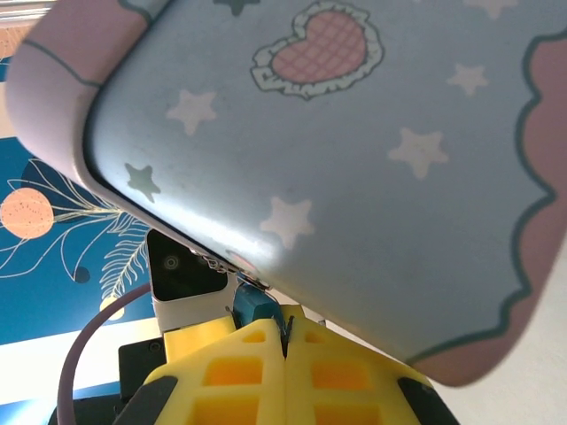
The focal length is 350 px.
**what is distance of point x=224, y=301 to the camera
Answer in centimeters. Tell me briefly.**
The z-distance from the camera to point x=224, y=301 is 19.6 cm.

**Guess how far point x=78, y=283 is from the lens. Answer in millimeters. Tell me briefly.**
From where the picture was taken, point x=78, y=283 is about 724 mm away.

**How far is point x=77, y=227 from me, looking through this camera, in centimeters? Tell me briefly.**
The z-distance from the camera to point x=77, y=227 is 71.6 cm.

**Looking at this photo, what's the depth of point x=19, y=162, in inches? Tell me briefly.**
Point x=19, y=162 has a depth from the camera of 27.4 in.

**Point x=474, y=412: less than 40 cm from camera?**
Yep

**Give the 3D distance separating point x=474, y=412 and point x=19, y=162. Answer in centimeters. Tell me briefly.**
As the crow flies, point x=474, y=412 to point x=19, y=162 is 84.0 cm.

